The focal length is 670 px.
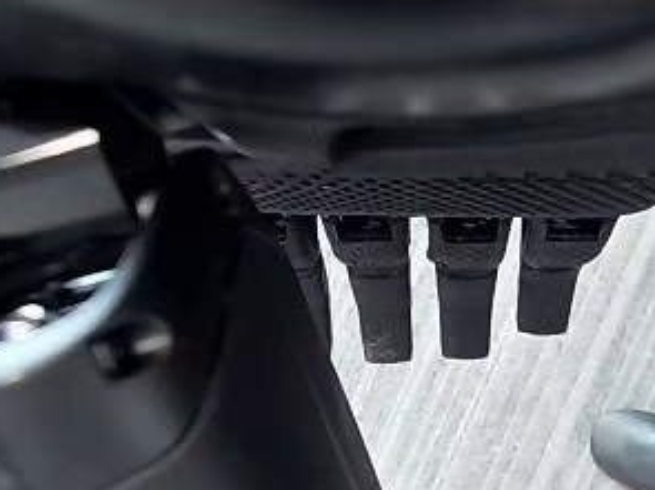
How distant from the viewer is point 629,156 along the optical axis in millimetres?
67

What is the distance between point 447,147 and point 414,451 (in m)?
0.580

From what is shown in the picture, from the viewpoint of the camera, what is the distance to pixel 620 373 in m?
0.536

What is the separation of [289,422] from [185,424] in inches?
0.45

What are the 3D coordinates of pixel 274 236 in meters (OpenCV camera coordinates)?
(-0.005, -0.001, 0.069)

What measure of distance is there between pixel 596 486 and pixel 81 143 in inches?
22.96

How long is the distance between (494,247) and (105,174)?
98 mm

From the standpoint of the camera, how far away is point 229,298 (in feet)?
0.191

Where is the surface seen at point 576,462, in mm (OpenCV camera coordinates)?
(214, 189, 544)

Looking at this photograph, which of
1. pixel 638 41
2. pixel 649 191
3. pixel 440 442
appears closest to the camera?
pixel 638 41

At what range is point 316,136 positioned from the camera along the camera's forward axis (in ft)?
0.206

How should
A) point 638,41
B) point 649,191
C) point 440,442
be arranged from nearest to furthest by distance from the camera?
point 638,41 → point 649,191 → point 440,442

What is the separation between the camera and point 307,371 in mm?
65

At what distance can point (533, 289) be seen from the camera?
0.499 feet

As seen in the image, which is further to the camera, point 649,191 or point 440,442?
point 440,442

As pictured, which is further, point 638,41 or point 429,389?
point 429,389

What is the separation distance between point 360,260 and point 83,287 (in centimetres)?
8.5

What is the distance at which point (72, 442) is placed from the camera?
0.050 m

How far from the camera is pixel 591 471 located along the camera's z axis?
538 mm

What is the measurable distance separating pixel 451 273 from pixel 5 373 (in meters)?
0.115

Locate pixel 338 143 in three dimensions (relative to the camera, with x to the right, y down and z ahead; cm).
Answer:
(0.1, -1.0, 6.5)

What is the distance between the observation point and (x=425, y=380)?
23.93 inches

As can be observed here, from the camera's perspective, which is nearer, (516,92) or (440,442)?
(516,92)
